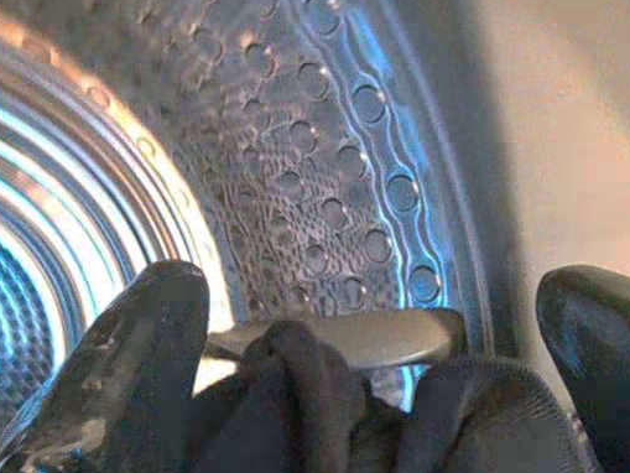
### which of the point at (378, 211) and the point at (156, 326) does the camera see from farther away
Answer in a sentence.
Of the two, the point at (378, 211) and the point at (156, 326), the farther is the point at (378, 211).

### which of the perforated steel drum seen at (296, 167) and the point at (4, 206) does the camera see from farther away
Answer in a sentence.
Of the two, the perforated steel drum seen at (296, 167) and the point at (4, 206), the farther is the point at (4, 206).

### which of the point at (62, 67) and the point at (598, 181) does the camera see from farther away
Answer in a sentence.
Of the two, the point at (62, 67) and the point at (598, 181), the farther is the point at (62, 67).

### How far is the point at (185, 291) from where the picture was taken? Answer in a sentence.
The point at (185, 291) appears at a camera distance of 8.5 cm.

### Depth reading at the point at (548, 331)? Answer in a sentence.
The z-distance from the camera to the point at (548, 331) is 9.0 cm.

